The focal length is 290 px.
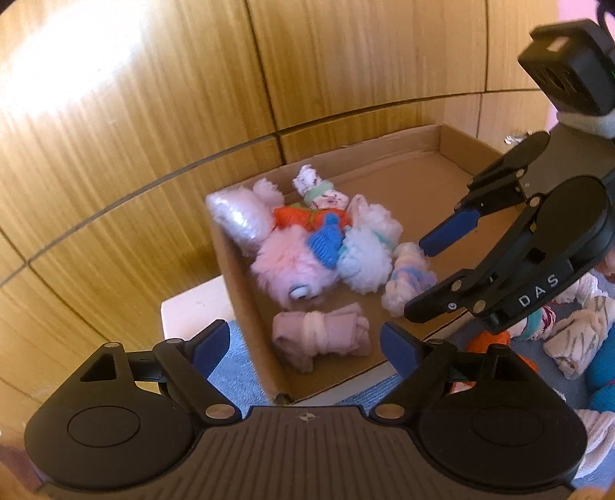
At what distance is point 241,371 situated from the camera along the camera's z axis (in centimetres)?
19.9

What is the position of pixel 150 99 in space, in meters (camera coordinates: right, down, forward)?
(-0.144, -0.144, 0.200)

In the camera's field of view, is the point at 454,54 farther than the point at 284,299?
Yes

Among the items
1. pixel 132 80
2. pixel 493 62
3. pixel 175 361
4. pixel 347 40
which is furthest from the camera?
pixel 493 62

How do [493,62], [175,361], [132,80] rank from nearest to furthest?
[175,361] → [132,80] → [493,62]

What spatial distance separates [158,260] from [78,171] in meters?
0.148

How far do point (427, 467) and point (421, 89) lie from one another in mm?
385

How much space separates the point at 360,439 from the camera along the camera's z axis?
2.02 inches

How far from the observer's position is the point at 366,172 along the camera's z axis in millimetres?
341

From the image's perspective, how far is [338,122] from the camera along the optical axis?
29.8cm

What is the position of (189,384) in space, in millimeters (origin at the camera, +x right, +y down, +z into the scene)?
(-33, 34, 69)

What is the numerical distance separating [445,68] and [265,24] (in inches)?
9.59

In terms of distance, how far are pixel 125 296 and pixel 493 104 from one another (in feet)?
2.114

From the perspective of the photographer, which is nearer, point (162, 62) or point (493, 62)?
point (162, 62)

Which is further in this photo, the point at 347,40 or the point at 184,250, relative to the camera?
the point at 184,250

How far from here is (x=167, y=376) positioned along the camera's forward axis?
7.3cm

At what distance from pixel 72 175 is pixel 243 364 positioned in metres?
0.246

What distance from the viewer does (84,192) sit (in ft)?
0.721

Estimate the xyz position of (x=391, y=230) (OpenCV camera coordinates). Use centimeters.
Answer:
(6.4, -2.3, 22.2)

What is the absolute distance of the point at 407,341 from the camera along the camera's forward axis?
0.105 m

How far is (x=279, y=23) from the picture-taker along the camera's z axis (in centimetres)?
19.6

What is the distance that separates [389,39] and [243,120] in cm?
18.7

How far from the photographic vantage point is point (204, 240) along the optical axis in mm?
327
